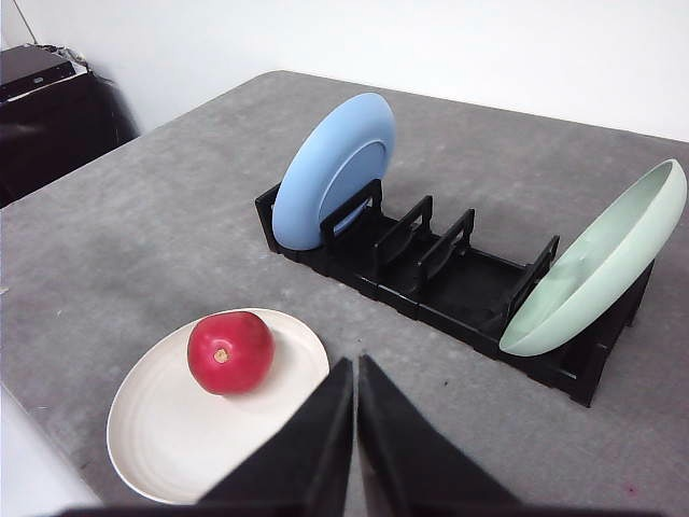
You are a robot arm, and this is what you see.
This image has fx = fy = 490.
Because of the fruit at (230, 350), which side of the frame is the risky lane, left or right?
left
In a selfie-style mirrored version of this photo, is the white plate at (178, 436) on the left side?
no
To tow the white plate at (178, 436) further from the centre of the photo, which side of it should the rope be tied to, left or right?
left
